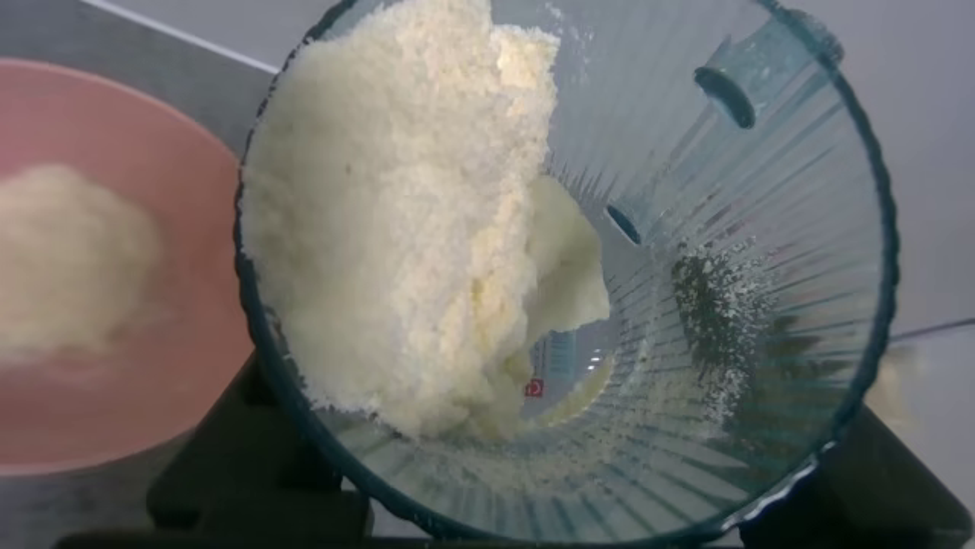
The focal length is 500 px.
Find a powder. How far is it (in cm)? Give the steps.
Position in the image: (79, 238)
Endpoints: (80, 174), (80, 348)
Apparent size = 348 - 174 = 174 px
True size ≈ 7.5 cm
Depth = focal length * true size / apparent size = 500 * 7.5 / 174 = 21.6 cm
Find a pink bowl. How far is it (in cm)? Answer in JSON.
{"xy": [93, 409], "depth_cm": 18.3}
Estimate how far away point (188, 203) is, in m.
0.234
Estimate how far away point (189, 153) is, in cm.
22.1
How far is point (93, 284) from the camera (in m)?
0.214
